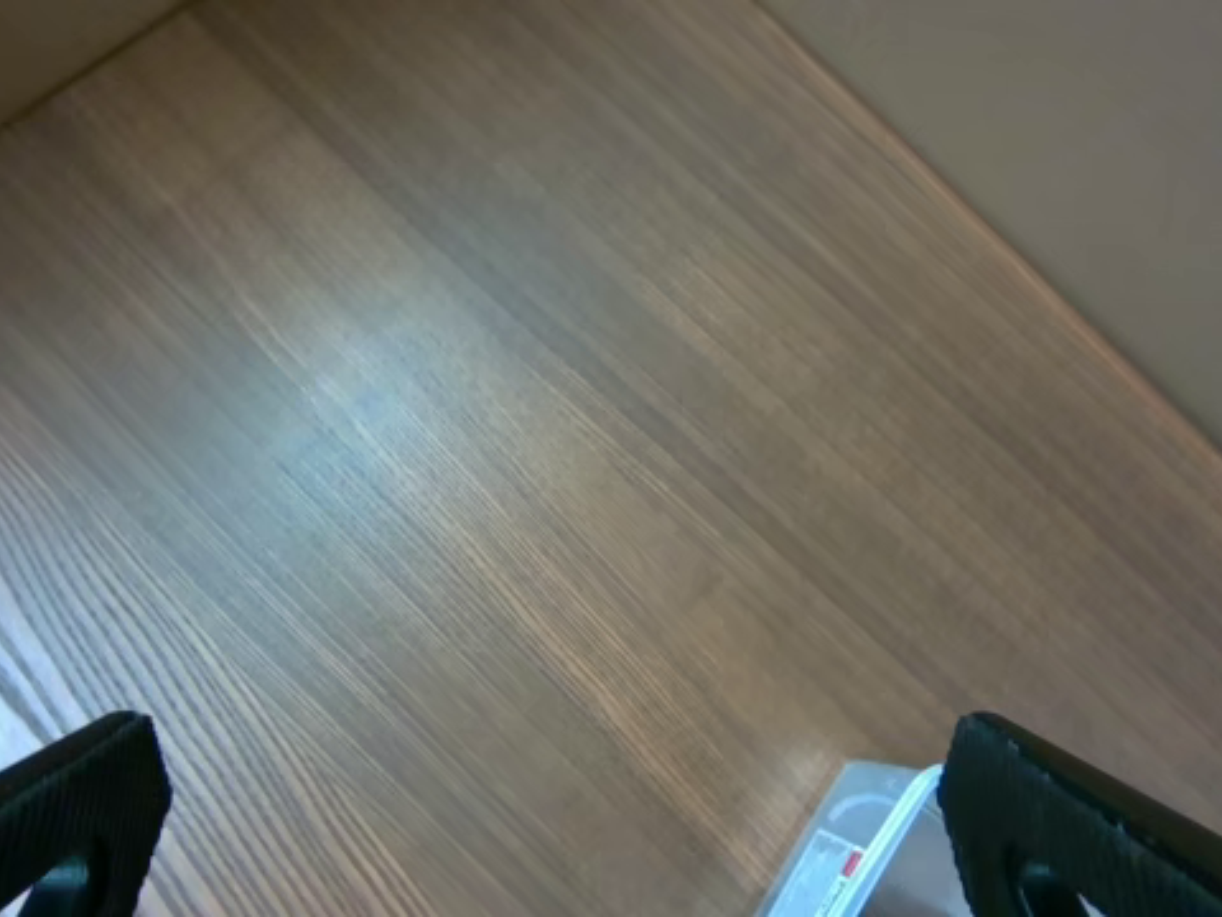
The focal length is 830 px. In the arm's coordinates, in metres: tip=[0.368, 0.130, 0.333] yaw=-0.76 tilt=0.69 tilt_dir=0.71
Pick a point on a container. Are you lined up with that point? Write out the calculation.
Container: at (874, 864)
Where the gripper would land if lowered vertically: (504, 674)
Error right in the image ≈ 0.153 m
Error up in the image ≈ -0.074 m
Image right, in the arm's axes = (cos(yaw), sin(yaw)) = (cos(-0.76), sin(-0.76)) = (0.725, -0.689)
Image up, in the arm's axes = (-sin(yaw), cos(yaw)) = (0.689, 0.725)
Move = error right · image right + error up · image up = 0.153 · (0.725, -0.689) + (-0.074) · (0.689, 0.725) = (0.060, -0.159) m
Goal = tip + move = (0.368, 0.130) + (0.060, -0.159) = (0.428, -0.029) m
Length of the move = √(0.060² + (-0.159)²) = 0.170 m
Lined up (within 0.02 m)? 0.170 ≥ 0.02, so no
